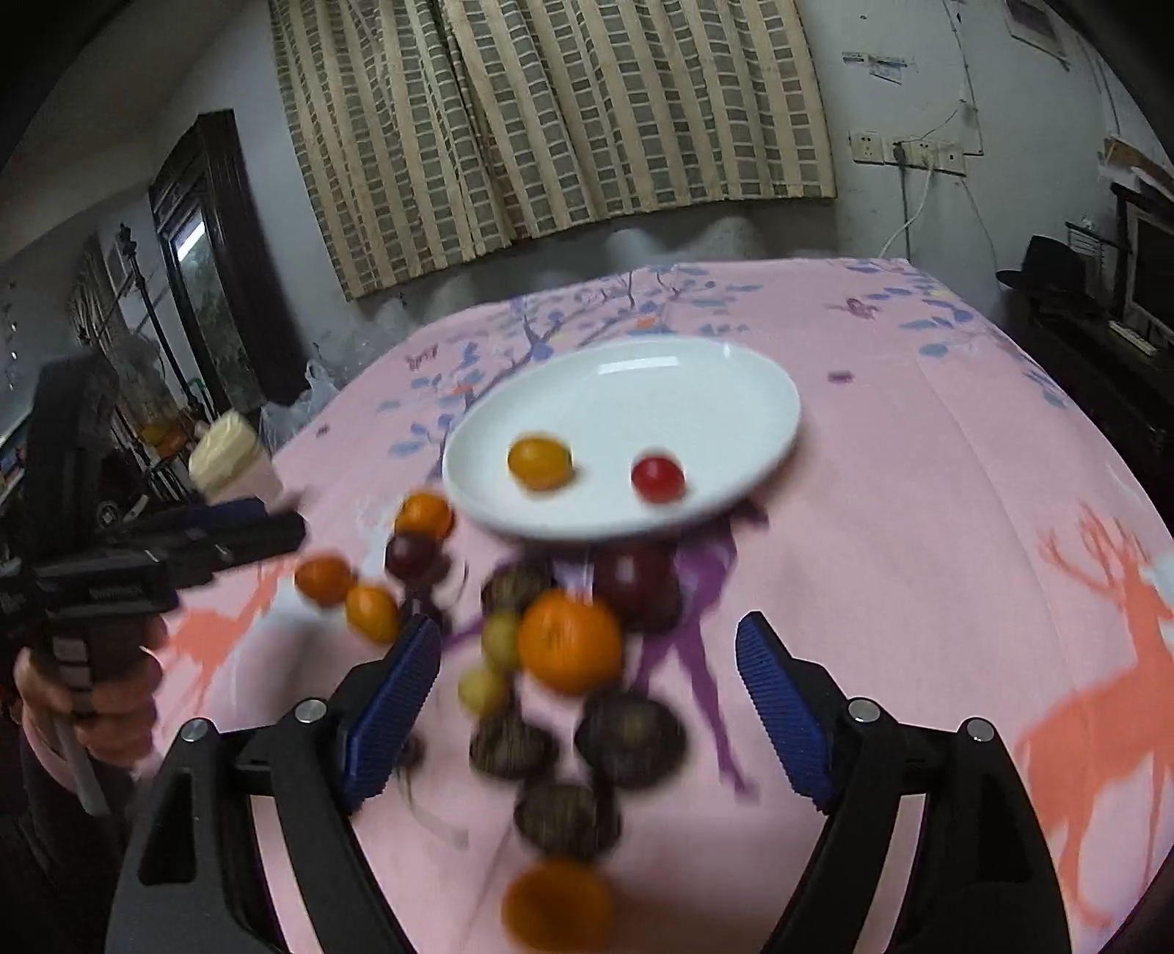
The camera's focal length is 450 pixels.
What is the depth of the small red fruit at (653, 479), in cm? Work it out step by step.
Real size ≈ 3.0 cm
Edges: (631, 479), (684, 479)
Size in pixels = 684 - 631 = 53 px
Distance = focal length * real size / size in pixels = 450 * 3.0 / 53 = 25.5 cm
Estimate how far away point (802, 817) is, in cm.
11.9
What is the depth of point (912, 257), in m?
0.808
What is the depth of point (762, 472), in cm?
22.4
